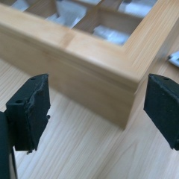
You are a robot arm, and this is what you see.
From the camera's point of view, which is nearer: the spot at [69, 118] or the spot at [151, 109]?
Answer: The spot at [151, 109].
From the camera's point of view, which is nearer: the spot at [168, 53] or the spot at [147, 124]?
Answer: The spot at [147, 124].
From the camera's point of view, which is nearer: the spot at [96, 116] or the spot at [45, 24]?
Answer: The spot at [45, 24].
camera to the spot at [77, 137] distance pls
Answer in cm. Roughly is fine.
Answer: 17 centimeters.
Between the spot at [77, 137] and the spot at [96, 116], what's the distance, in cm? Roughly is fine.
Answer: 3 centimeters.
